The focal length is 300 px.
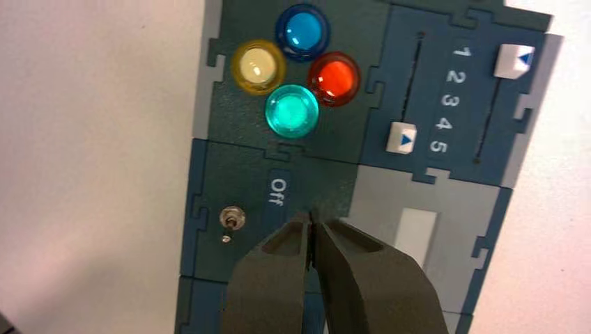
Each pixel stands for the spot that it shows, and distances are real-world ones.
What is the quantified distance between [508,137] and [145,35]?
0.972ft

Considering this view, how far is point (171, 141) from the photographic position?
0.278 meters

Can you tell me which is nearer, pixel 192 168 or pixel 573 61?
pixel 192 168

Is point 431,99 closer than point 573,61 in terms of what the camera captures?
Yes

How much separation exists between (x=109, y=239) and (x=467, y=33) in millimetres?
351

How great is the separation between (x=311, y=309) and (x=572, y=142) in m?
0.293

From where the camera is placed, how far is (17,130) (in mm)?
274

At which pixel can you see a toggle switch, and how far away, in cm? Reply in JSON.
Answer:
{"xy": [231, 218], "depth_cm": 20.0}

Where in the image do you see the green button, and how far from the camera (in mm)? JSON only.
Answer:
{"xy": [291, 109], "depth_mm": 180}

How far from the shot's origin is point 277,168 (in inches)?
7.69

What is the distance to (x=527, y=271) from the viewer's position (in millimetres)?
310

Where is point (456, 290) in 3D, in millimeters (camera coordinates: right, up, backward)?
(120, -90, -216)

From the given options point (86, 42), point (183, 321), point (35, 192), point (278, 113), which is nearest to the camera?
point (278, 113)

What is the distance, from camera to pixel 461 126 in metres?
0.192

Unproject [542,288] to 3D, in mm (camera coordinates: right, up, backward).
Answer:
(267, -129, -314)

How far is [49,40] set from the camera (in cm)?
25.9

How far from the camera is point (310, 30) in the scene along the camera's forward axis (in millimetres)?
171

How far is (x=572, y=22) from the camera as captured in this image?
0.854 ft

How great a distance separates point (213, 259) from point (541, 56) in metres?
0.251
